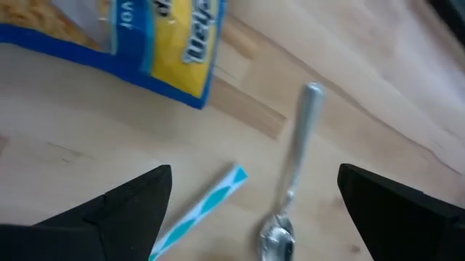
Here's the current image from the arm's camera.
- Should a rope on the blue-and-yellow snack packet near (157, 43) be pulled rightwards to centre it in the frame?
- yes
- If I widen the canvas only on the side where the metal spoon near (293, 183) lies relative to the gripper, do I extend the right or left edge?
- right
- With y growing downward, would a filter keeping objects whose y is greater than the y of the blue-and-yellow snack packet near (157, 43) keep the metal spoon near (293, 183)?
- yes
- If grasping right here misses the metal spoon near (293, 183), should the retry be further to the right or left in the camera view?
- right
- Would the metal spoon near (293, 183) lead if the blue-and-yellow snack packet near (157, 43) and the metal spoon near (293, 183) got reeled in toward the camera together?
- no
